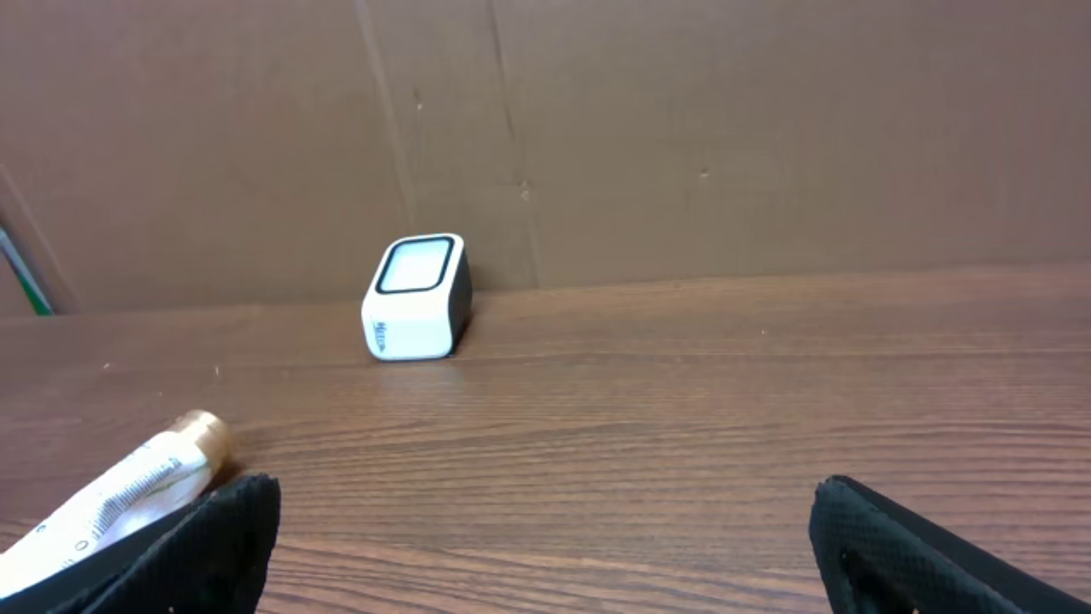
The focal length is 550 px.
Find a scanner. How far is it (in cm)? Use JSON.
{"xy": [418, 297], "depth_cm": 52.7}
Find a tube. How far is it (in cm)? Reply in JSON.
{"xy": [120, 497], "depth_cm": 34.7}
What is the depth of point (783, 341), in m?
0.474
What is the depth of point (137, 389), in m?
0.579
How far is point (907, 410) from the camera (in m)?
0.373
